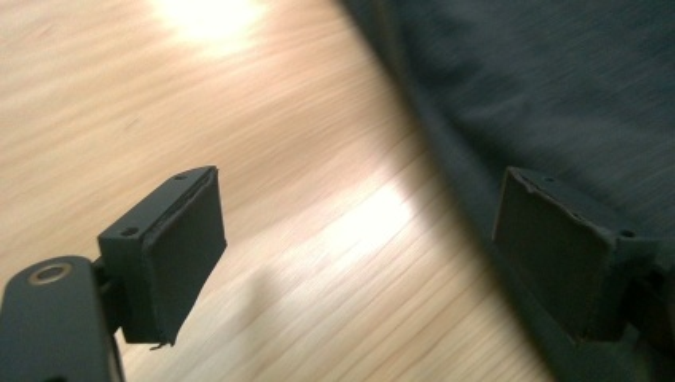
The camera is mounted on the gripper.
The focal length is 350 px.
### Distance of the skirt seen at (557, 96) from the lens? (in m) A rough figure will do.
Maybe 0.17 m.

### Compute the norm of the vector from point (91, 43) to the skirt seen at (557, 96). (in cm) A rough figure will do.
Roughly 25 cm.

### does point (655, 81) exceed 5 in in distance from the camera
yep

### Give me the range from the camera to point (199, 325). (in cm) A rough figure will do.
Maybe 12 cm.

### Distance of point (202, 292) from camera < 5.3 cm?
nope

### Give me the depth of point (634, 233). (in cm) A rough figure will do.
That's 7 cm.

